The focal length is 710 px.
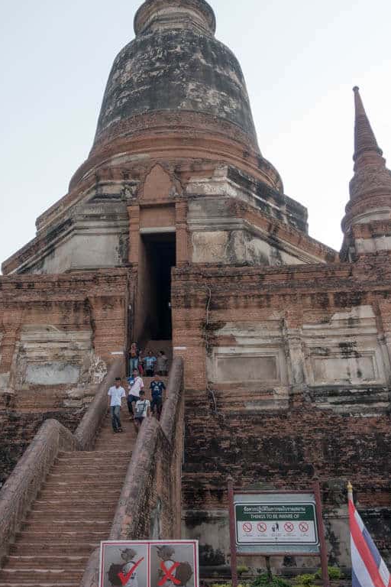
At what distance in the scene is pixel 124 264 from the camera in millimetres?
19747

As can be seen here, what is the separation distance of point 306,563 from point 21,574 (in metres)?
5.38

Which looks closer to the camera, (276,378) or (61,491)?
(61,491)

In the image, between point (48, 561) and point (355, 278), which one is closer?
point (48, 561)

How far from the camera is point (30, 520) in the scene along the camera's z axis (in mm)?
9603

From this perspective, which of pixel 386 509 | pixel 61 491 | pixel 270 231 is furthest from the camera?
pixel 270 231

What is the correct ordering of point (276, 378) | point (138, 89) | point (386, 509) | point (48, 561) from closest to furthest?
point (48, 561) → point (386, 509) → point (276, 378) → point (138, 89)

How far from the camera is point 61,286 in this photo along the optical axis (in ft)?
55.2

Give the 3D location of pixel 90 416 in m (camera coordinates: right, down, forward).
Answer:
(-1.95, 2.28, 13.15)

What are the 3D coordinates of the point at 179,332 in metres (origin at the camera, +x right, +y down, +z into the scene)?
(-0.35, 0.85, 15.86)

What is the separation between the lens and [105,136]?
25.4 meters

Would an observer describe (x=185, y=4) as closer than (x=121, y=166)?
No

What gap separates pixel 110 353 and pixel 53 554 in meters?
7.31

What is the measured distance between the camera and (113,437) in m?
13.3

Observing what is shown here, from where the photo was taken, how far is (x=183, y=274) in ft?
54.4

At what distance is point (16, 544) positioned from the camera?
9097 millimetres

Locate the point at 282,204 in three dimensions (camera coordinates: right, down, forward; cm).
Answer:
(292, -298, 2379)

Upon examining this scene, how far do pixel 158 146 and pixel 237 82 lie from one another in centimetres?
587

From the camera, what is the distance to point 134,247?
63.6 feet

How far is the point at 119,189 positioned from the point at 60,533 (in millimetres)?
13919

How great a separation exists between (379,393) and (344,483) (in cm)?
292

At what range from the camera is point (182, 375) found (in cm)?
1491

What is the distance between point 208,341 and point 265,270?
7.31 ft
